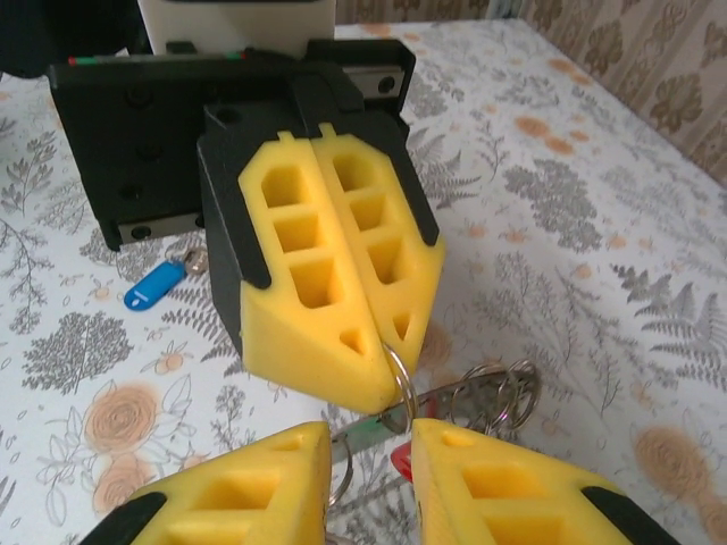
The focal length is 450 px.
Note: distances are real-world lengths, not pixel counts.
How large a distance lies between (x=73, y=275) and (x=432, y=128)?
365 millimetres

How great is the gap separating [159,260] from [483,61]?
49.5 centimetres

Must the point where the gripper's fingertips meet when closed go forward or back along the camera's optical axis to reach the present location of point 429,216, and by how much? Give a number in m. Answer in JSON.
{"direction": "forward", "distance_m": 0.018}

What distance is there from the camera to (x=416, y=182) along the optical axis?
0.11 m

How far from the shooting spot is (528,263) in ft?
1.22

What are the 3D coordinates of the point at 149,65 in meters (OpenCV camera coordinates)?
(-0.053, -0.050, 0.106)

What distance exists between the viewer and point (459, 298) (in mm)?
343

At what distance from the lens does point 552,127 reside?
1.676 ft

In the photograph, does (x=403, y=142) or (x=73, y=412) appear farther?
(x=73, y=412)

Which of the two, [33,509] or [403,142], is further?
[33,509]

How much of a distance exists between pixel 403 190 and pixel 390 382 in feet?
0.15

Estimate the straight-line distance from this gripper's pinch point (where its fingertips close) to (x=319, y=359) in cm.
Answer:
2.0

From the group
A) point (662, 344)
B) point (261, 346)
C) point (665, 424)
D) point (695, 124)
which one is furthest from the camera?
point (695, 124)

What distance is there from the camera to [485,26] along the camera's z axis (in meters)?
0.67

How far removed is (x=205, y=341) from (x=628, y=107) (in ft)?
2.03

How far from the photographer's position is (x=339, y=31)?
613mm

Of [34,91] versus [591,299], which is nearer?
[591,299]

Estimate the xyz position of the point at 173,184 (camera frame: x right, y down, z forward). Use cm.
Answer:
(-5.5, -2.5, 12.6)

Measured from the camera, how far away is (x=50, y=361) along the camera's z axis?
27.8 centimetres

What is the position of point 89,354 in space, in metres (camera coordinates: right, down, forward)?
(-0.179, 0.053, 0.283)

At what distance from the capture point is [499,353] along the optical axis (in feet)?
1.03

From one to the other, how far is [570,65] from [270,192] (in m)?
0.66

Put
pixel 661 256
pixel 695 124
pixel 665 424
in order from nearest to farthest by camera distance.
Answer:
1. pixel 665 424
2. pixel 661 256
3. pixel 695 124

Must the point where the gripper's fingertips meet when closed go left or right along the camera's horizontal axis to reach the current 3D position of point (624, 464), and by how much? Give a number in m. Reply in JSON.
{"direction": "right", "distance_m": 0.159}

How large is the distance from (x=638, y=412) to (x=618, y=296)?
0.329 ft

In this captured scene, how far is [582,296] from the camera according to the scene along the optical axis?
14.02 inches

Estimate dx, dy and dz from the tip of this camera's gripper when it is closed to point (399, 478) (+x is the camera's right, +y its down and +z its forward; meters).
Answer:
(0.018, 0.084, 0.163)
